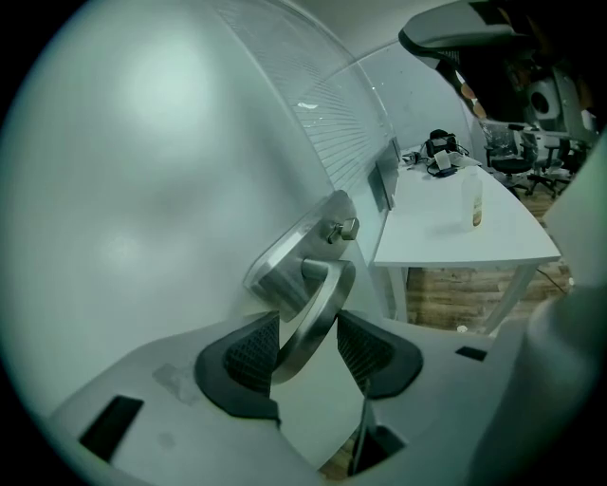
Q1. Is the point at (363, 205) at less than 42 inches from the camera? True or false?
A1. true

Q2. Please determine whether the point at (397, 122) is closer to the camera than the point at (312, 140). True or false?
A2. false

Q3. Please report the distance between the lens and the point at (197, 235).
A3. 6 inches

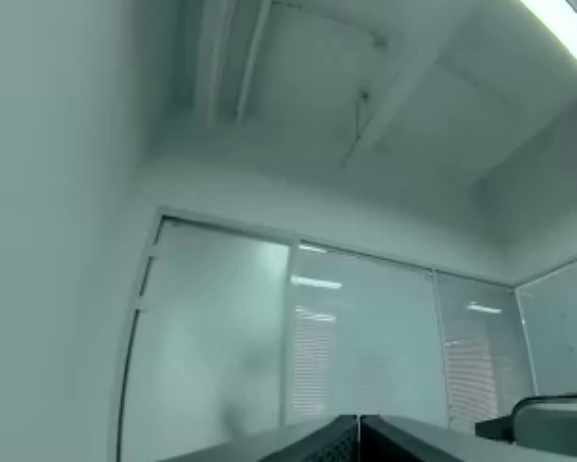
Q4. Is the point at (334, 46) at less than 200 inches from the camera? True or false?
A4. true

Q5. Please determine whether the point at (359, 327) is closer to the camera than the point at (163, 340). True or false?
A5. false

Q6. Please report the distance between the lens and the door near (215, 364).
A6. 62 inches

